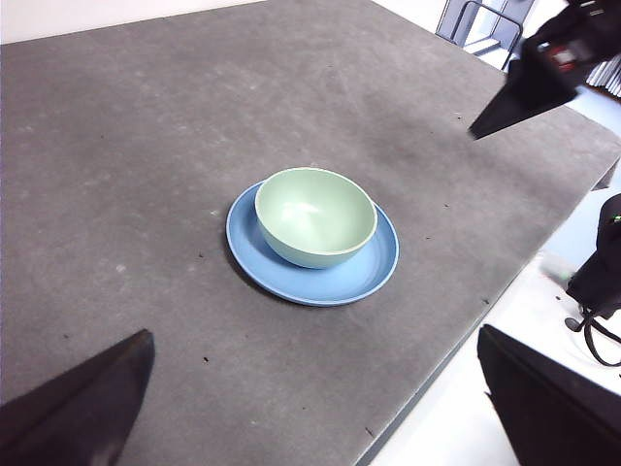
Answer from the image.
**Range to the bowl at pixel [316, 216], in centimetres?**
Its depth is about 54.3 centimetres.

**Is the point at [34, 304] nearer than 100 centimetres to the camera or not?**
Yes

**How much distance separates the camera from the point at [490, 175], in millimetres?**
The point at [490, 175] sits about 700 millimetres away.

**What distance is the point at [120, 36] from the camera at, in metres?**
Around 0.773 metres.

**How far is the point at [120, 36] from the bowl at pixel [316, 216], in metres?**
About 0.524 metres apart.

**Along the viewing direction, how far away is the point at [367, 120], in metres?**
The point at [367, 120] sits about 0.741 metres away.

